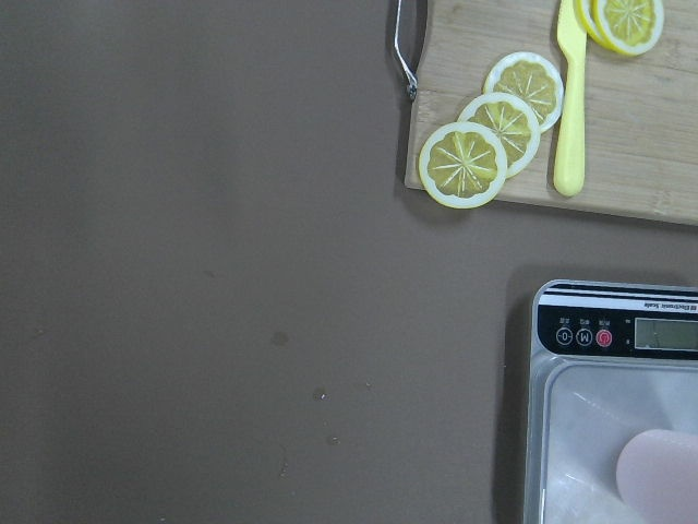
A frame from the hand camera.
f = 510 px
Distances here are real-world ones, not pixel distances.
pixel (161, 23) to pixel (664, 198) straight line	37.1 cm
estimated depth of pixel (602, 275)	37.3 cm
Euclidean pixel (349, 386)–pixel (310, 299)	6.6 cm
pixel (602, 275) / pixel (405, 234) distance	15.1 cm
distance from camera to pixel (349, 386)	34.7 cm
